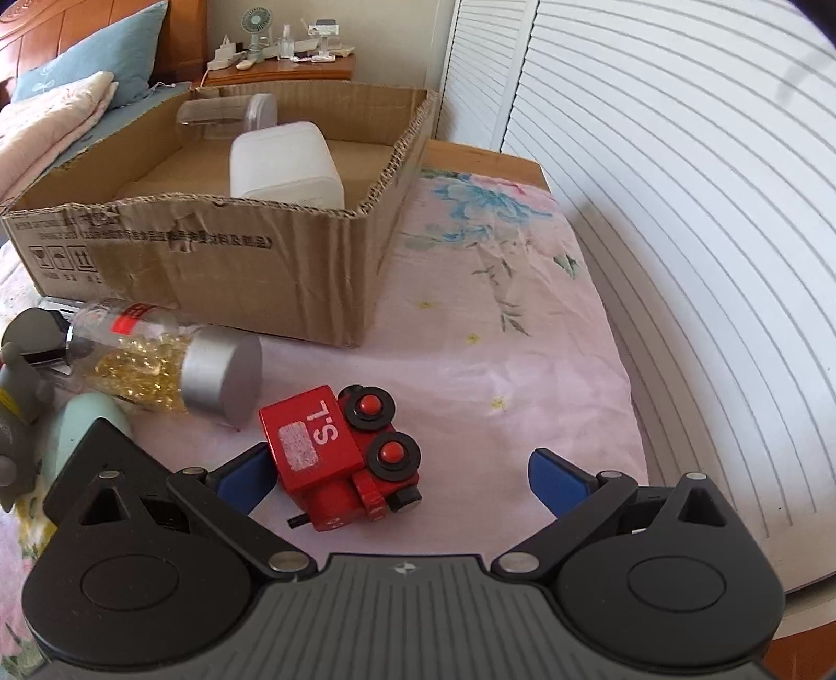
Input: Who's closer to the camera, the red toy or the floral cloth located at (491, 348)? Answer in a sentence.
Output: The red toy is in front.
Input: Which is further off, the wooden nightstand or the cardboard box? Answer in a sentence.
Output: The wooden nightstand is deeper.
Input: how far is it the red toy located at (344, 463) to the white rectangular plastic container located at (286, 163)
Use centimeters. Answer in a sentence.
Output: That's roughly 16.5 centimetres.
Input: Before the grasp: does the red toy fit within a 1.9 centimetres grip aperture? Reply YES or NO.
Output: NO.
